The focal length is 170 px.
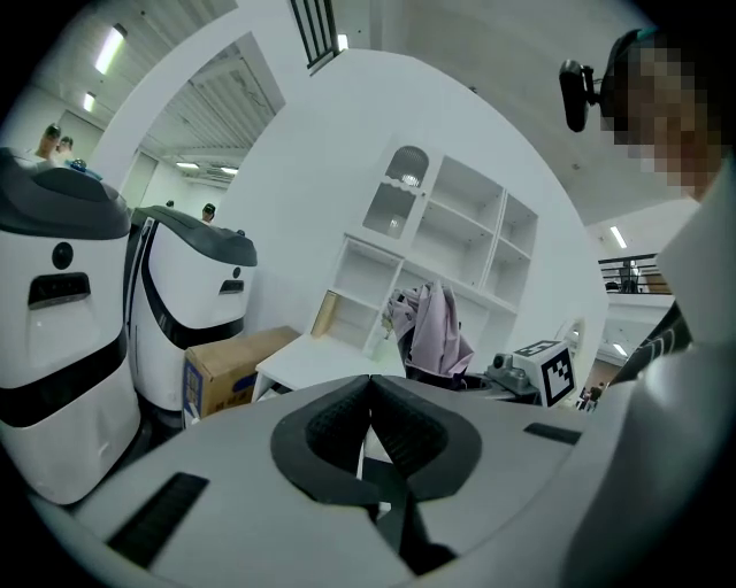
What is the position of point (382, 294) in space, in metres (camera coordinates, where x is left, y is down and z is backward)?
(-0.081, 0.007, -1.051)

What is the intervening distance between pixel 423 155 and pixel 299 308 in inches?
46.10

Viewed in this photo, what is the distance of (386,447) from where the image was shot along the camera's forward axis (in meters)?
0.088

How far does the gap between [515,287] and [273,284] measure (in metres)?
1.541

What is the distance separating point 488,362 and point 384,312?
735 millimetres

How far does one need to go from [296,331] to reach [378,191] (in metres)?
0.934

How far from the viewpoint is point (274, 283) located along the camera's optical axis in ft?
3.533

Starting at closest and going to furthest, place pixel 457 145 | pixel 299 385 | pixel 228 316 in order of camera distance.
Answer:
pixel 299 385 < pixel 228 316 < pixel 457 145

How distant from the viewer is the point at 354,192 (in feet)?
3.436

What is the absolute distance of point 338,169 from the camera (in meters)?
1.046

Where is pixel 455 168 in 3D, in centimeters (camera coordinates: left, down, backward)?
(-51.4, -74.3, -83.3)

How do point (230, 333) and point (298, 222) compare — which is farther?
point (298, 222)

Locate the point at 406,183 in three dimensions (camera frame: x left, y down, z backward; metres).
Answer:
(-0.191, -0.564, -0.788)

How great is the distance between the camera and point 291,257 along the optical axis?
3.517ft

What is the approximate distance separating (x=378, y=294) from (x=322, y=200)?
72.9 centimetres

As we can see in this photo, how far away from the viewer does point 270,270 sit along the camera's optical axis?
107.6 cm

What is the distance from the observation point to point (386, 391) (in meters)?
0.091

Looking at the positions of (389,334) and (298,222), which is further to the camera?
(298,222)

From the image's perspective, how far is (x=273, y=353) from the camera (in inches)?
26.60

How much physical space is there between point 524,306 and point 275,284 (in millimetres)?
1553

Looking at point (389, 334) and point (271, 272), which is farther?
point (271, 272)

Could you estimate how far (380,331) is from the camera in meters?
0.843

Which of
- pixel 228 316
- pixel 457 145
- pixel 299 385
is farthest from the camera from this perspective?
pixel 457 145
